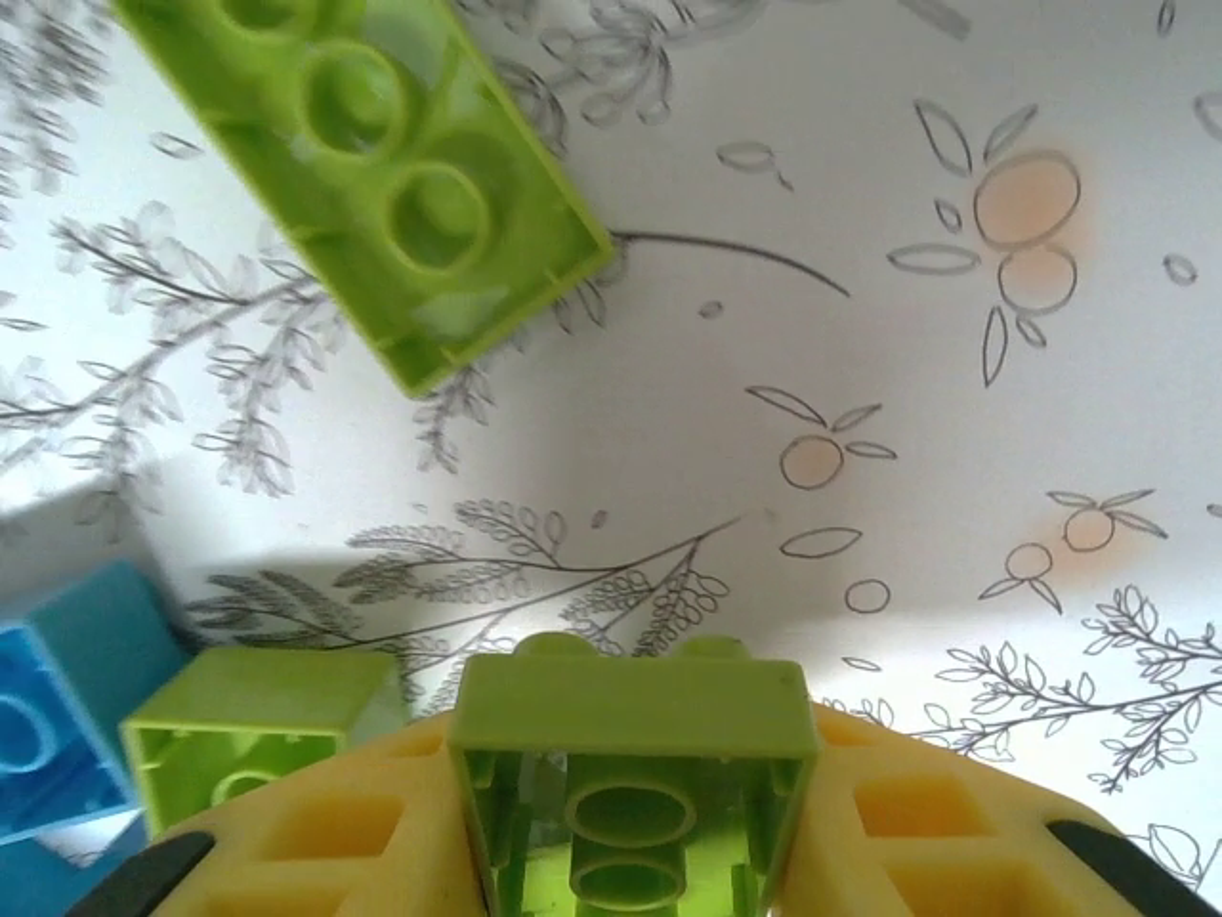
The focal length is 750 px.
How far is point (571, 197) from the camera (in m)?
0.10
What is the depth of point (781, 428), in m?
0.10
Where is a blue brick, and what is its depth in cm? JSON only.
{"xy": [58, 709], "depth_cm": 10.6}
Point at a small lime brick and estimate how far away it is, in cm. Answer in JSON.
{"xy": [260, 736], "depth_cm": 10.7}
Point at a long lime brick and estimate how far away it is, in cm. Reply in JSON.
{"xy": [373, 172], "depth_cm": 9.9}
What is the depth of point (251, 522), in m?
0.12
